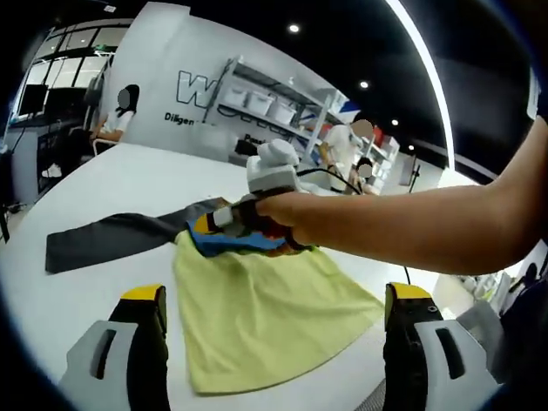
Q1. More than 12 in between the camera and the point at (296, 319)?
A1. No.

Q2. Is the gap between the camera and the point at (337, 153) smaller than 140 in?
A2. Yes.

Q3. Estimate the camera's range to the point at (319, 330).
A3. Around 8.4 in.

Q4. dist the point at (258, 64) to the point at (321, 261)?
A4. Around 114.9 in.

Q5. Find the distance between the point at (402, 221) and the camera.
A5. Around 5.7 in.

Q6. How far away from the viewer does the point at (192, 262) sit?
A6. Around 9.9 in.

